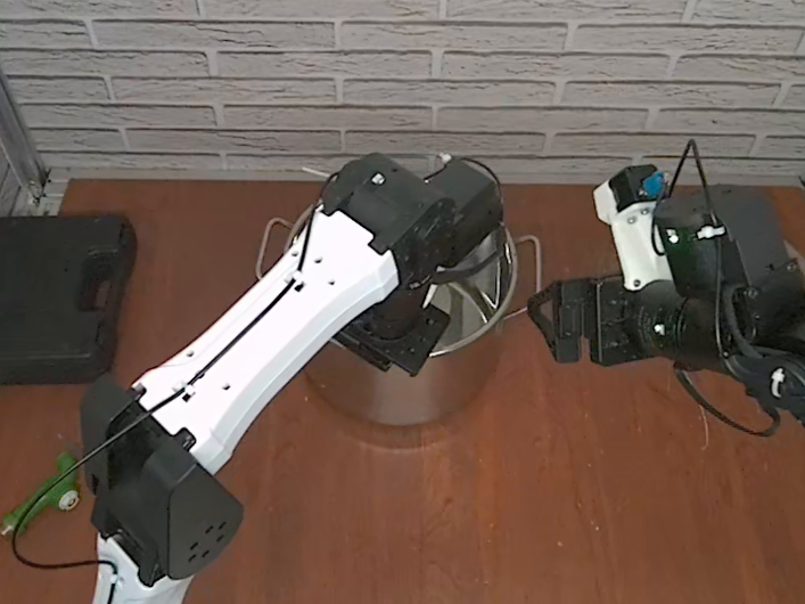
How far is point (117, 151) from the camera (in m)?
1.238
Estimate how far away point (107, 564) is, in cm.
56.5
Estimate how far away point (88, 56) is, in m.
1.110
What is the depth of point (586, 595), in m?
0.857
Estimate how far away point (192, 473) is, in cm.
47.2
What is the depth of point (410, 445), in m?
0.963
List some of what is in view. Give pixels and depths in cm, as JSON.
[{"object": "black plastic tool case", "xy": [40, 304], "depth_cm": 101.2}]
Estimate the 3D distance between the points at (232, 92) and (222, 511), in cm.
75.0
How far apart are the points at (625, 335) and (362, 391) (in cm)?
42.6
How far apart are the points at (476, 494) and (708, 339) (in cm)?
45.1
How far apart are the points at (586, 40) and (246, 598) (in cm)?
79.5
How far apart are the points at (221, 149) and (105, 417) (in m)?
0.794
